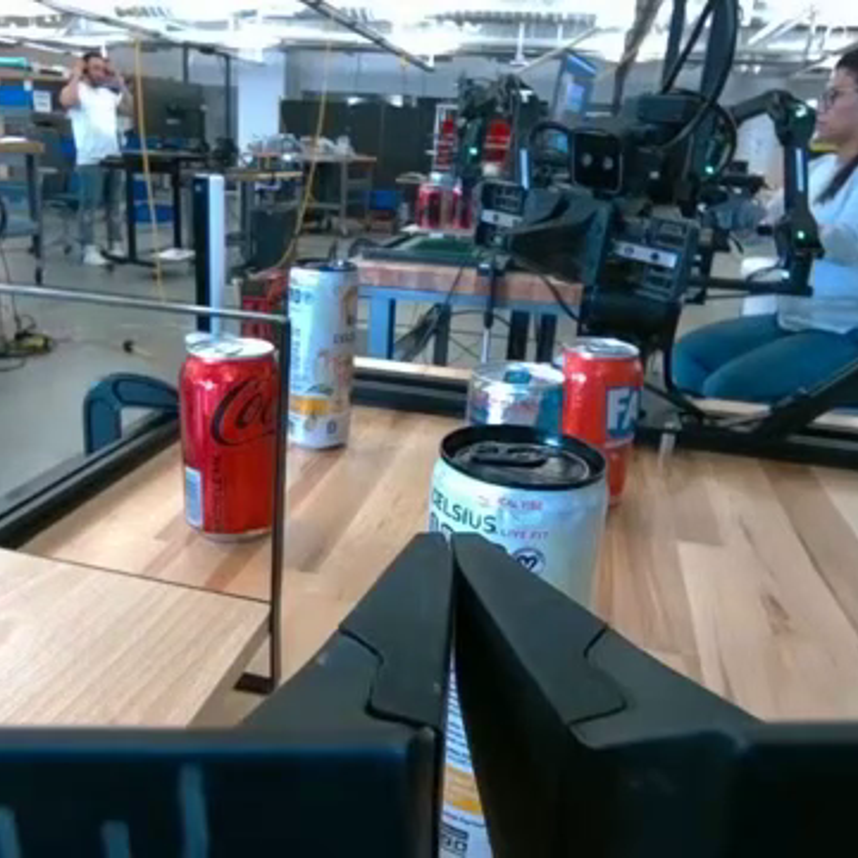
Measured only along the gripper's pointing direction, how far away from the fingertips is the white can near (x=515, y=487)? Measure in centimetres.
11.2 cm ahead.
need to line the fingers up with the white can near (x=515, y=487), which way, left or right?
Confirmed: right.
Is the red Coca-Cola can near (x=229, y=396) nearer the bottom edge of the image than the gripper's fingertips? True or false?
False.
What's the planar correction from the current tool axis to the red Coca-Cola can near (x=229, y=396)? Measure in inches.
Go 4.0 in left and 3.2 in down.
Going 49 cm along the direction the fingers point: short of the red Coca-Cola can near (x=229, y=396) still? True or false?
false
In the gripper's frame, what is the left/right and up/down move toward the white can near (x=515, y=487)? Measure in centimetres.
The gripper should go 2.9 cm right and 3.6 cm down.
